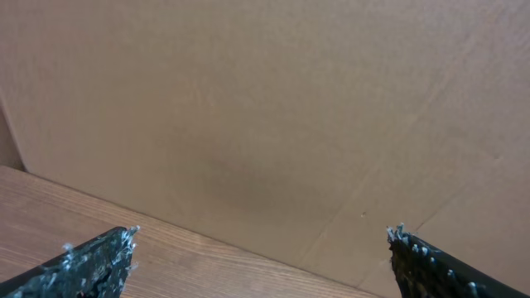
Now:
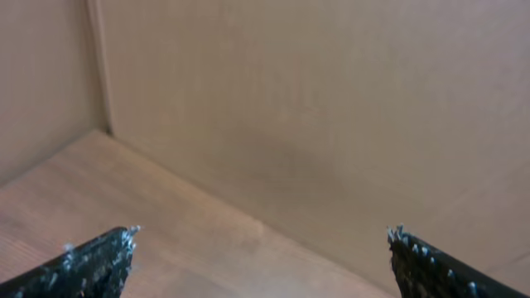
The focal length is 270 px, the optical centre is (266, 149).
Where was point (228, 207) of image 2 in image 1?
[163, 225]
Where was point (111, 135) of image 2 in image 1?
[24, 170]
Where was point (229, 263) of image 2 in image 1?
[167, 282]
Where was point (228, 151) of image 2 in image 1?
[152, 168]
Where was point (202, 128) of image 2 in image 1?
[120, 148]
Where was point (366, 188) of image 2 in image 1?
[285, 184]
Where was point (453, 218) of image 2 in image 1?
[363, 200]
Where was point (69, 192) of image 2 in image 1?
out of view
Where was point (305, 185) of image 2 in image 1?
[232, 190]
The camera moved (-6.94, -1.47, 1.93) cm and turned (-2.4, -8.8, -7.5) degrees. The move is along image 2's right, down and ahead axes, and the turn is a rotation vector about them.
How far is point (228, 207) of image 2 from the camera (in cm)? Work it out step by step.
In image 1: (163, 225)
Lens distortion: small
Without the rotation = (163, 225) rotated by (2.4, 8.8, 7.5) degrees = (201, 199)
Shift in x = 201 - 228 = -27 px
Pixels from centre = 201 - 266 = -65 px
Depth = (focal length * move right - pixels from centre * move ahead) / shift = (270 * (-6.94) - (-65) * 1.93) / (-27) = (-1873.8 - (-125.45)) / (-27) = -1748.35 / (-27) = 64.8 cm
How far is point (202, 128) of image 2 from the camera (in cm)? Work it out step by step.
In image 1: (120, 148)
Lens distortion: small
Without the rotation = (120, 148) rotated by (2.4, 8.8, 7.5) degrees = (171, 122)
Shift in x = 171 - 202 = -31 px
Pixels from centre = 171 - 266 = -95 px
Depth = (focal length * move right - pixels from centre * move ahead) / shift = (270 * (-6.94) - (-95) * 1.93) / (-31) = (-1873.8 - (-183.35)) / (-31) = -1690.45 / (-31) = 54.5 cm
